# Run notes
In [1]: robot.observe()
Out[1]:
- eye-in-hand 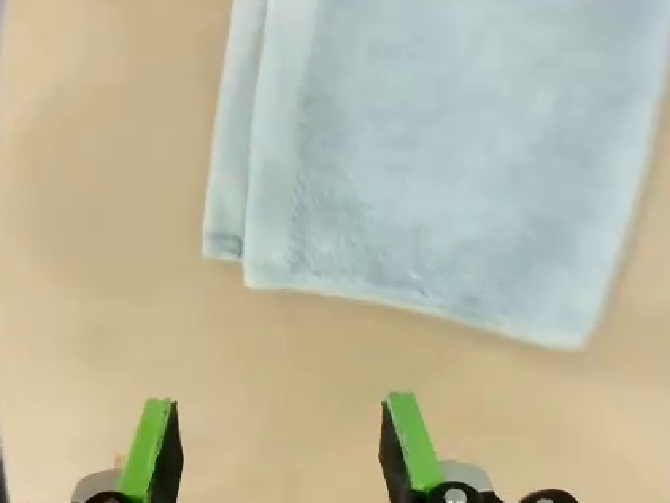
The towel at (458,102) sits 228 millimeters from the camera.
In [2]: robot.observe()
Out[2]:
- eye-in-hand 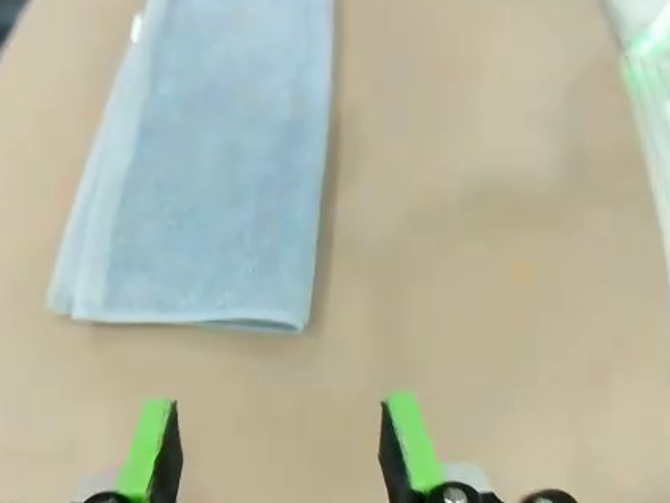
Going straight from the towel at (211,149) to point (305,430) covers 217 millimeters.
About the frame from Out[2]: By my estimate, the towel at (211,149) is 422 millimeters from the camera.
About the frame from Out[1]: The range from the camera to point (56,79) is 257 millimeters.
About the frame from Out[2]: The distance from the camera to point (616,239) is 420 millimeters.
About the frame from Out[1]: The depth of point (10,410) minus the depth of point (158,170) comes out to 65 millimeters.
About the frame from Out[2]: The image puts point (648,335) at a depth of 387 millimeters.
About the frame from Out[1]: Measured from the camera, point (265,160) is 249 millimeters away.
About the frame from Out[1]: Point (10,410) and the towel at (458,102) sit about 325 millimeters from each other.
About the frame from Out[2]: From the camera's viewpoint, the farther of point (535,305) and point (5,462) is point (535,305).
